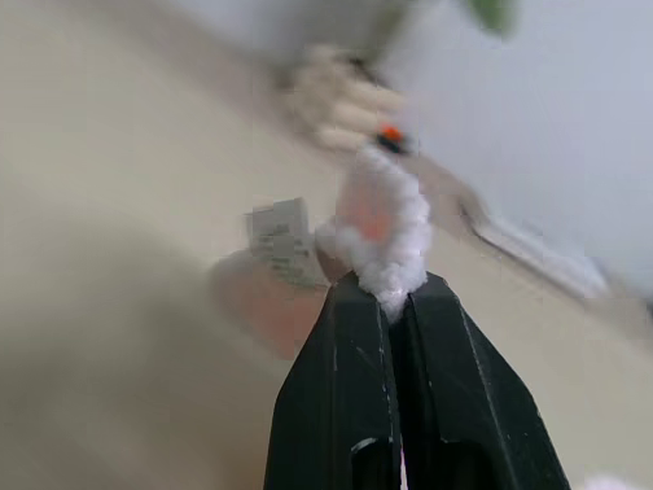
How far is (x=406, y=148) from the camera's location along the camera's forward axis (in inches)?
26.92

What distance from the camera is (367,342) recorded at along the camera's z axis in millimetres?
69

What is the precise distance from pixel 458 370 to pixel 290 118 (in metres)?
0.489

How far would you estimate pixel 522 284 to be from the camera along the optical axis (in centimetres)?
52.9

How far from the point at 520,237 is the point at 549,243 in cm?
6.7

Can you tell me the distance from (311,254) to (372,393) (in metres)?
0.053

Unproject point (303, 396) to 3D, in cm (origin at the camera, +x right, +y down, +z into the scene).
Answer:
(-0.3, 1.9, 6.5)

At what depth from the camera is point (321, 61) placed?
0.502 meters

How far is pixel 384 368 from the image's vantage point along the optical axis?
0.067 meters

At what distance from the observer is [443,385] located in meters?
0.064

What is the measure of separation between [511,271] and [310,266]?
46.9 cm

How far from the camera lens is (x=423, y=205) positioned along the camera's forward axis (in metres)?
0.093

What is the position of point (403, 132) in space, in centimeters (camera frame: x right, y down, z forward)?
(10.1, -14.7, 67.0)

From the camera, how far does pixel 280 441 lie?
0.061 metres

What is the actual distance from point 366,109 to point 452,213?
0.159 m

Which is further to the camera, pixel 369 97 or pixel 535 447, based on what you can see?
pixel 369 97

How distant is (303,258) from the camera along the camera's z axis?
115 mm

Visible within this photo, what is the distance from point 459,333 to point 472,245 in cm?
48.9

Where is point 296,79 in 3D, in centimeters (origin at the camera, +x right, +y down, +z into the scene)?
(-3.1, -16.8, 51.8)
